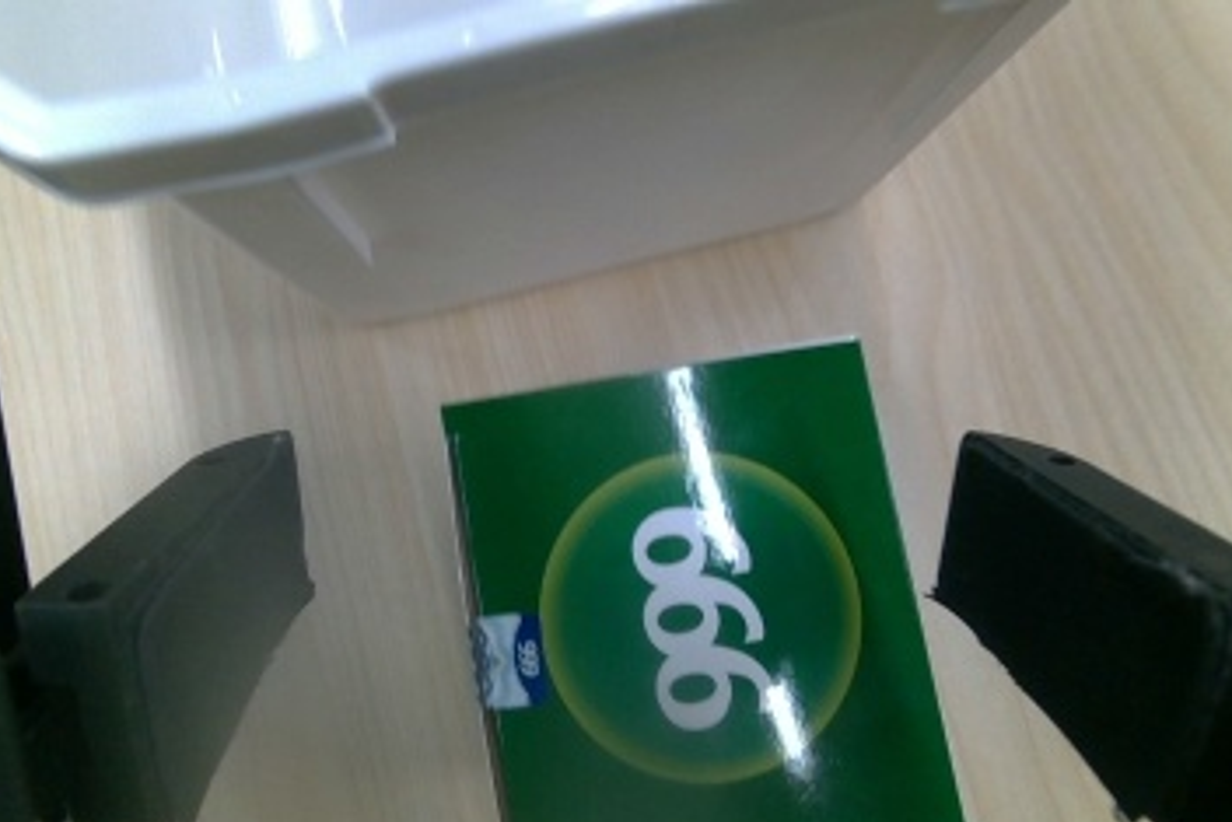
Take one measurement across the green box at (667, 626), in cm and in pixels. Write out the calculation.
Real size ~ 7.5 cm
Opposite edges: (476, 658), (908, 586)
Apparent size = sqrt((908 - 476)**2 + (658 - 586)**2) = 438 px
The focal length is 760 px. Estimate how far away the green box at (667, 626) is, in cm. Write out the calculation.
Distance from the camera = focal length * real size / apparent size = 760 * 7.5 / 438 = 13.0 cm
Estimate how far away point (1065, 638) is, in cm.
7.8
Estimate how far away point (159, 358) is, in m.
0.217
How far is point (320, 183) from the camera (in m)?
0.116
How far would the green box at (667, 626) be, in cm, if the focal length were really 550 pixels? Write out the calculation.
Distance from the camera = focal length * real size / apparent size = 550 * 7.5 / 438 = 9.4 cm
